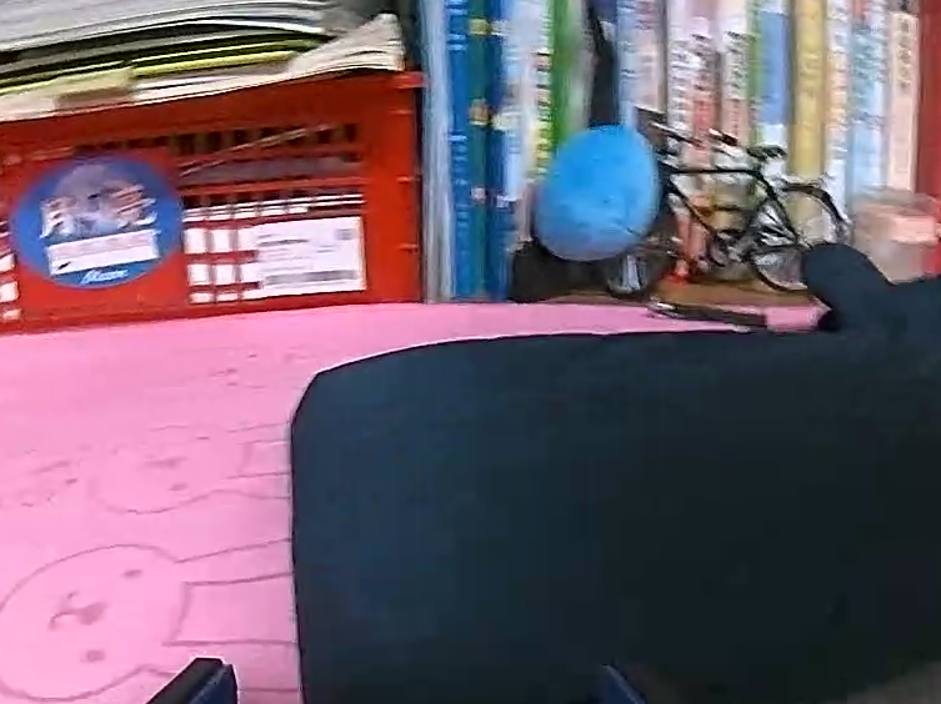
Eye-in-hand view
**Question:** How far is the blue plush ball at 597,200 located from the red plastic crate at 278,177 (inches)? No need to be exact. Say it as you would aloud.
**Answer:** Seven inches

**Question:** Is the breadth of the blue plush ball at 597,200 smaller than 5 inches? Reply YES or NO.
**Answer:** YES

